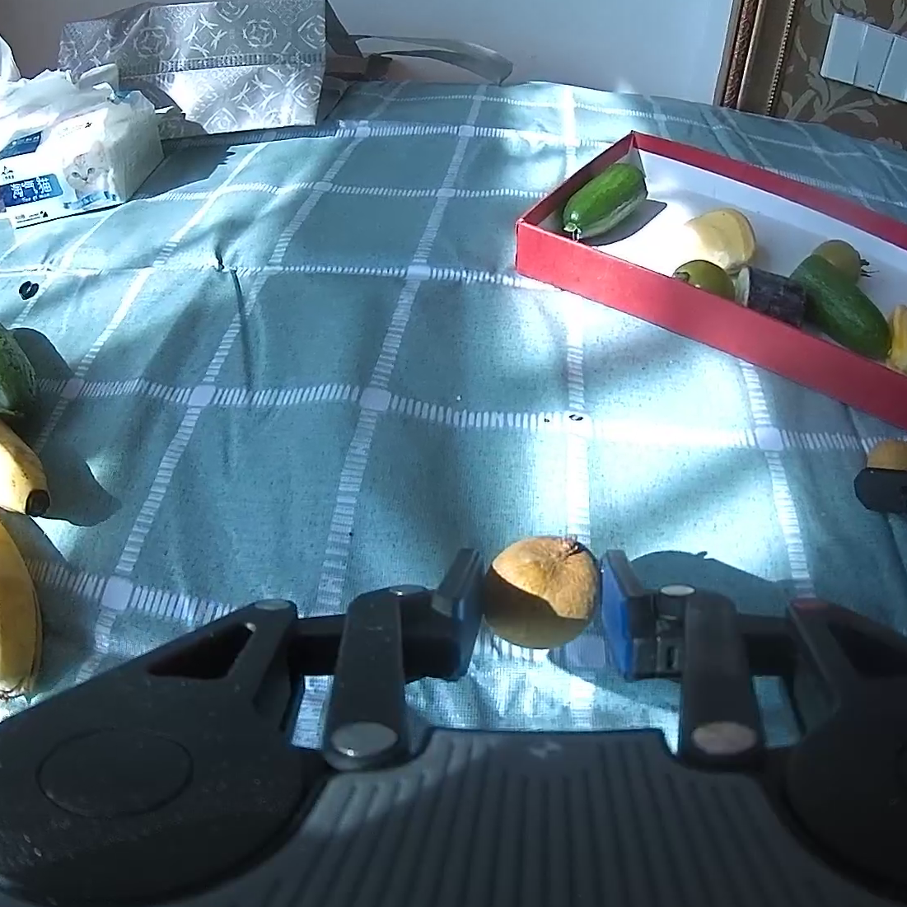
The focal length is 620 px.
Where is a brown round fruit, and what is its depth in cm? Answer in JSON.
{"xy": [539, 595], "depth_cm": 13.6}
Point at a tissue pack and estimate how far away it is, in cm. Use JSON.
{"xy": [81, 163], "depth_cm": 34.1}
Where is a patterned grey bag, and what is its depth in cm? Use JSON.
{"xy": [218, 67], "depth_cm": 42.7}
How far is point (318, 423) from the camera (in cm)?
24.9
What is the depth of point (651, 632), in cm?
10.1
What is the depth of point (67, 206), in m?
0.366
